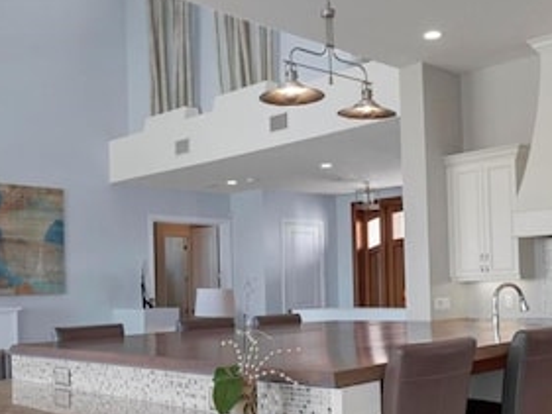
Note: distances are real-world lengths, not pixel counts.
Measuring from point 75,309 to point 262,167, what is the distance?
311 centimetres

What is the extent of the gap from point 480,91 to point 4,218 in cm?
583

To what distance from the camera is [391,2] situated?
4.93 meters

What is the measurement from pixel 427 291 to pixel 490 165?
1.14 m

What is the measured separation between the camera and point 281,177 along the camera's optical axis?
982cm

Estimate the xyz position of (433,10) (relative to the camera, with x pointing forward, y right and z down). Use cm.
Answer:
(507, 105, -129)

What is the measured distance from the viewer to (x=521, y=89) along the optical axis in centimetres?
617

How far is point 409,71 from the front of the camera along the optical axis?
635cm

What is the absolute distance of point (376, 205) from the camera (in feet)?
38.8

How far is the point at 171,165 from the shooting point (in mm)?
9129

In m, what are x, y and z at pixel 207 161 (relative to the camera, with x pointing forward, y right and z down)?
(8.61, -0.79, -0.51)

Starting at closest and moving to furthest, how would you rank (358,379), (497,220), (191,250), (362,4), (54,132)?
(358,379) → (362,4) → (497,220) → (54,132) → (191,250)

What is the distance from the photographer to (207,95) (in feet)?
33.2

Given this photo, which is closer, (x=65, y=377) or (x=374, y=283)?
(x=65, y=377)

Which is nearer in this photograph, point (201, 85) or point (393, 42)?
point (393, 42)

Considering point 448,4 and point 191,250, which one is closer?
point 448,4

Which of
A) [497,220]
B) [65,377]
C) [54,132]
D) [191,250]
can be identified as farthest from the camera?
[191,250]

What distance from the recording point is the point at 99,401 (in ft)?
8.82

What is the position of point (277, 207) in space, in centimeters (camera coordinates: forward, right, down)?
(1137, 3, 2)

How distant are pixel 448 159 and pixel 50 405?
4447mm

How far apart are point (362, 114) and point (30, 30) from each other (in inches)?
266

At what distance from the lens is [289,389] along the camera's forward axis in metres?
2.17

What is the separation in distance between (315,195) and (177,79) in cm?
315
